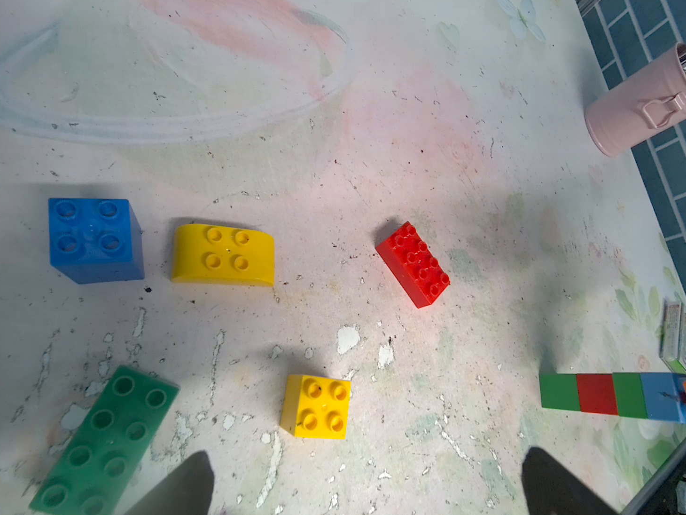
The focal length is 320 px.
Operator: Tell me the distance from the camera to the spot at pixel (517, 458).
Robot: That's 10.7 inches.
Operator: Looking at this photo, what's the depth of the spot at pixel (289, 171)?
Robot: Somewhere near 10.3 inches.
Operator: Could you figure out which of the spot at pixel (590, 54) and the spot at pixel (181, 367) is farther away?
Robot: It's the spot at pixel (590, 54).
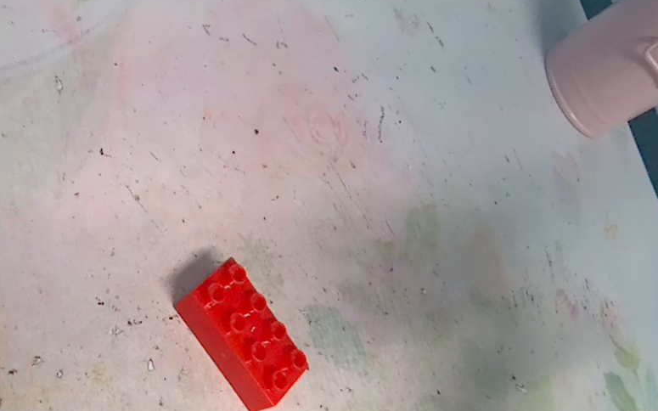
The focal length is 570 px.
Operator: Tell me the distance from the camera to the spot at pixel (127, 139).
Robot: That's 11.2 inches.
Operator: Looking at this photo, what's the depth of the spot at pixel (217, 225)?
Robot: Somewhere near 11.8 inches.
Operator: Could you figure out which of the spot at pixel (460, 171) and the spot at pixel (62, 194) is farther away?
Robot: It's the spot at pixel (460, 171).
